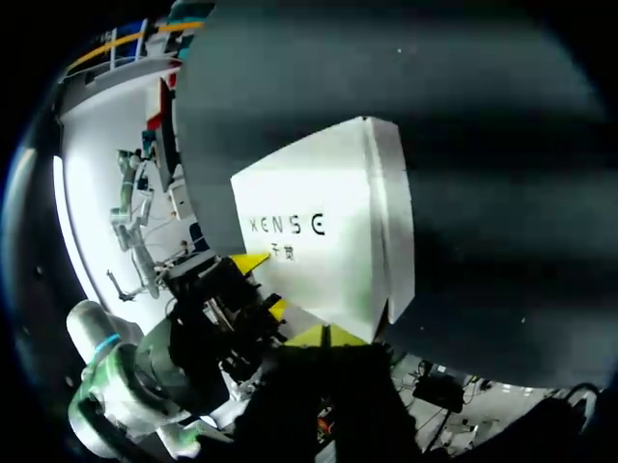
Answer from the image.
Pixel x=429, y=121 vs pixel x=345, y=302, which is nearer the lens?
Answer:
pixel x=429, y=121
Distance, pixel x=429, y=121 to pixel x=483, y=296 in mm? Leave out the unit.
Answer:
135
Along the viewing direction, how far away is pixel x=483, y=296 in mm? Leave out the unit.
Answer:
118
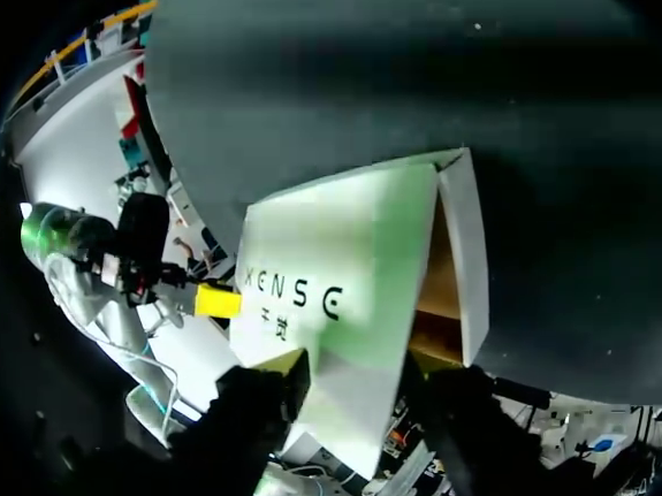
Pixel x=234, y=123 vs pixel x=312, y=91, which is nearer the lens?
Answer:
pixel x=312, y=91
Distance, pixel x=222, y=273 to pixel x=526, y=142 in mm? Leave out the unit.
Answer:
1956
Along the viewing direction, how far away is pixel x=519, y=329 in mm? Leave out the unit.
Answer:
133
